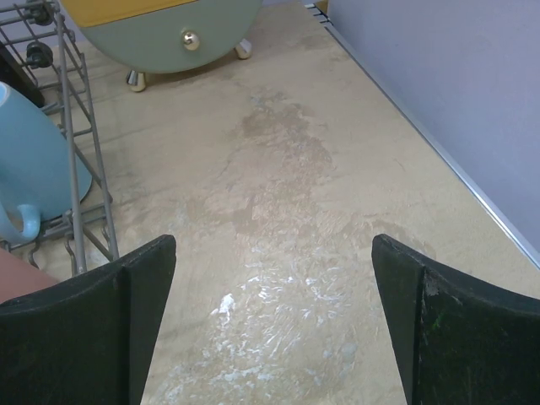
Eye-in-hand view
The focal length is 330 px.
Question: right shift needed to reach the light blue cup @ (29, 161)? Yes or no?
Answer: no

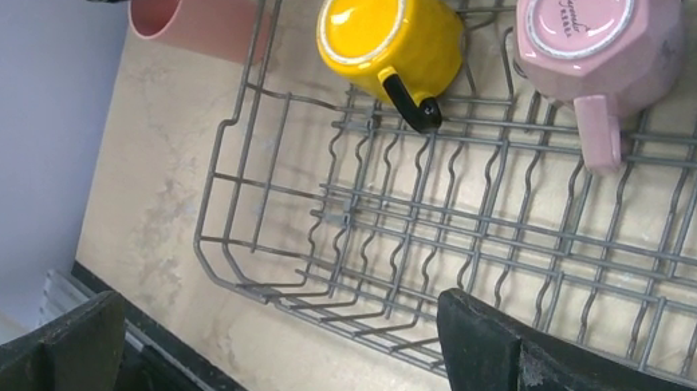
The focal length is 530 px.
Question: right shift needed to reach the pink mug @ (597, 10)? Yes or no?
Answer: yes

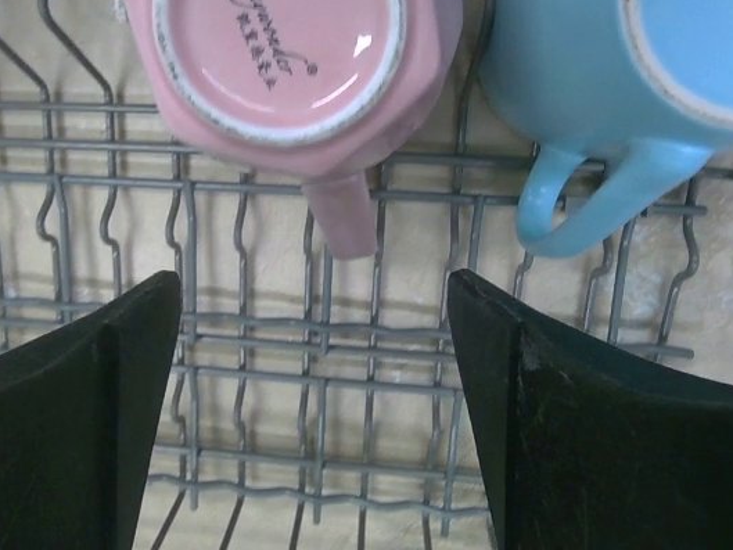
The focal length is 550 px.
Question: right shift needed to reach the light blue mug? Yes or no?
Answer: yes

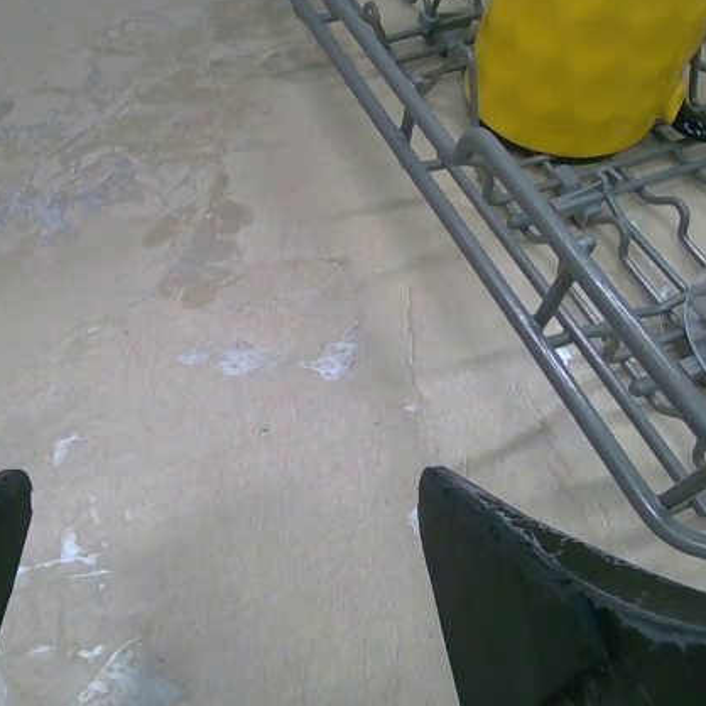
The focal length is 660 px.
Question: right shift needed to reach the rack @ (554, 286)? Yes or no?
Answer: yes

